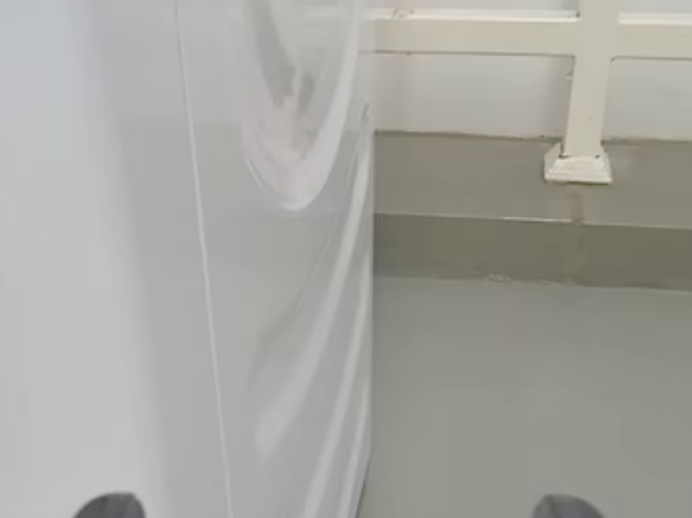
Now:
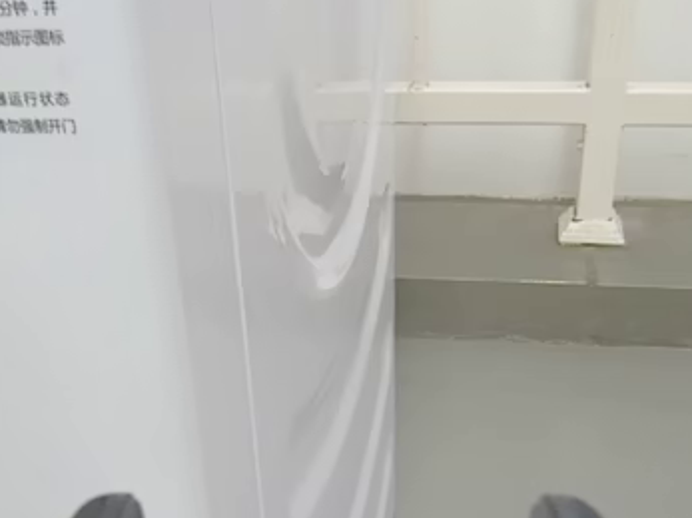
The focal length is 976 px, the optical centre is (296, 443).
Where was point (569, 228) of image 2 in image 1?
[555, 165]
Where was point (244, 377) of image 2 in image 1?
[201, 285]
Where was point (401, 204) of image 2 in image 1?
[382, 138]
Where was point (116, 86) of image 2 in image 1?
out of view
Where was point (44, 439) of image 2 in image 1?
out of view
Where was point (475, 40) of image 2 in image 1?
out of view
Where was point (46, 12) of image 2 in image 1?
out of view
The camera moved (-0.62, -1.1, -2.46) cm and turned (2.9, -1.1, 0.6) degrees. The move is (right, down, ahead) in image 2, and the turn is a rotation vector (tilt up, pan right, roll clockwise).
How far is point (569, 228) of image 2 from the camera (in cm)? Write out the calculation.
Same point in image 1: (555, 165)
Lens distortion: small
Corrected for the turn = (555, 165) rotated by (-2.9, 1.1, -0.6) degrees = (569, 214)
Shift in y = 214 - 228 = -14 px
Pixels from centre = 214 - 443 = -229 px
Depth = (focal length * move down - pixels from centre * move ahead) / shift = (976 * (-1.1) - (-229) * (-2.46)) / (-14) = (-1073.6 - 563.34) / (-14) = -1636.94 / (-14) = 116.9 cm
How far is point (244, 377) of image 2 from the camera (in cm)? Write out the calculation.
Same point in image 1: (201, 285)
Lens distortion: small
Corrected for the turn = (201, 285) rotated by (-2.9, 1.1, -0.6) degrees = (219, 336)
Shift in y = 336 - 377 = -41 px
Pixels from centre = 336 - 443 = -107 px
Depth = (focal length * move down - pixels from centre * move ahead) / shift = (976 * (-1.1) - (-107) * (-2.46)) / (-41) = (-1073.6 - 263.22) / (-41) = -1336.82 / (-41) = 32.6 cm
